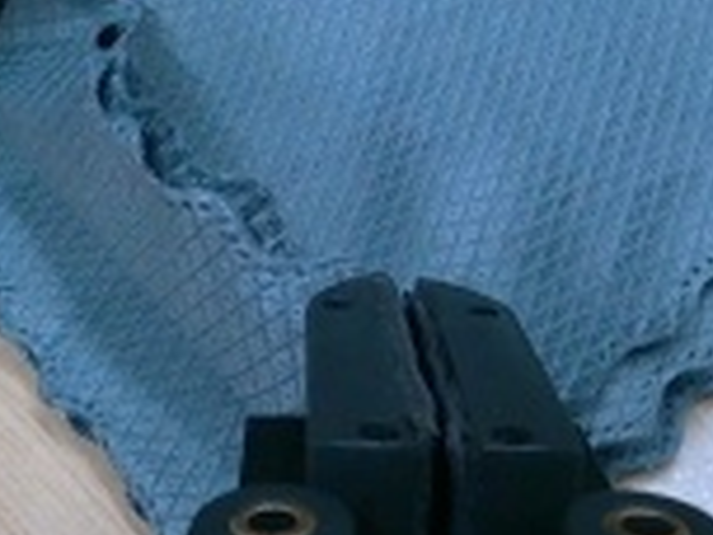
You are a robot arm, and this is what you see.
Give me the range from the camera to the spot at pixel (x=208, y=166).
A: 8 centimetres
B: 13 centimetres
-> B
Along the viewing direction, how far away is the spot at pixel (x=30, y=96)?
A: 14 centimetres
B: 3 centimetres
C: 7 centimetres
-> A
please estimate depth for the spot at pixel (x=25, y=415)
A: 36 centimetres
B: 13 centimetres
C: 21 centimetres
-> B
